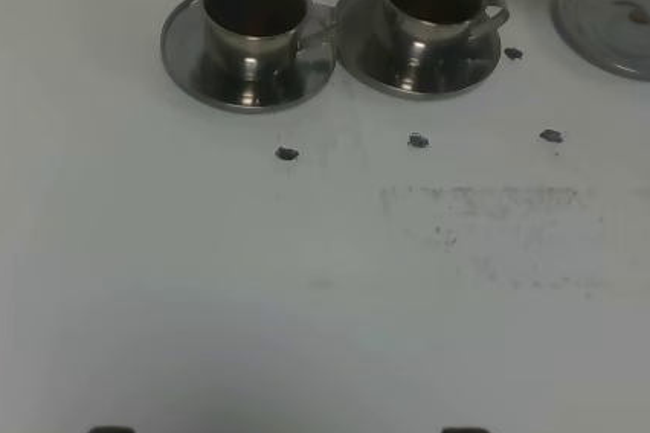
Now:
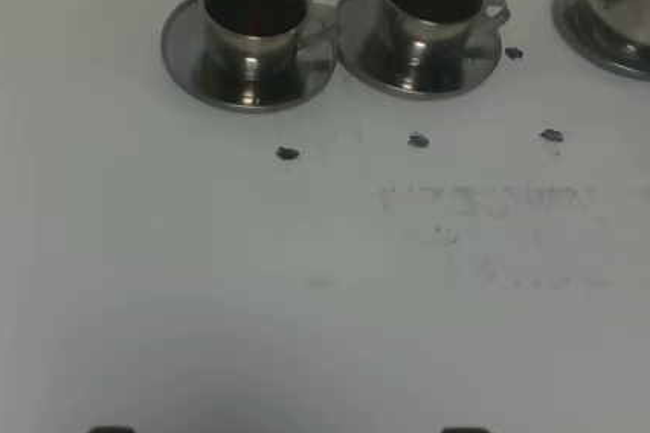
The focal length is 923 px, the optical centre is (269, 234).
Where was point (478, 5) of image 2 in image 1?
[477, 6]
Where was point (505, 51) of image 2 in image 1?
[505, 51]
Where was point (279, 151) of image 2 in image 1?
[279, 152]
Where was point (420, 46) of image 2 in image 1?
[419, 46]
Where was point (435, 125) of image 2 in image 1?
[434, 126]
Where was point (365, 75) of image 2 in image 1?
[364, 75]
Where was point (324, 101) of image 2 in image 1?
[323, 101]
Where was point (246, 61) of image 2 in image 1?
[245, 62]
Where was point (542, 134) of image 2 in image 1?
[541, 135]
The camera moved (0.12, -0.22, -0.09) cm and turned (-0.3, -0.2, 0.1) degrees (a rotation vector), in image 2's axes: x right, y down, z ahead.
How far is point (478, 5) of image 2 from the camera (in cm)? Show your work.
Same point in image 1: (477, 6)
Lens distortion: small
Corrected for the turn = (477, 6) rotated by (0.3, 0.2, -0.1) degrees = (480, 0)
Parallax in y = 0 - 5 = -5 px, too small to triangulate
Depth by eye ~ 46.9 cm
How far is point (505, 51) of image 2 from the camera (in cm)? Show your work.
Same point in image 1: (505, 51)
Lens distortion: small
Corrected for the turn = (505, 51) rotated by (0.3, 0.2, -0.1) degrees = (508, 45)
Parallax in y = 45 - 51 = -6 px, too small to triangulate
Depth by eye ~ 51.2 cm
